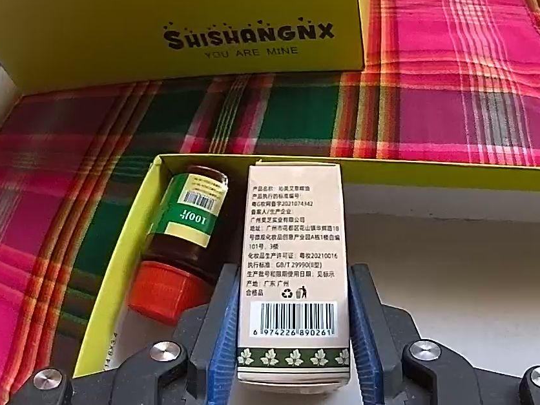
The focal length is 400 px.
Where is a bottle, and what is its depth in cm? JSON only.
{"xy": [181, 259], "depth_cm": 12.5}
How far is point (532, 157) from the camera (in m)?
0.16
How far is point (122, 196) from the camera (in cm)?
18.4
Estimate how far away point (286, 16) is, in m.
0.18
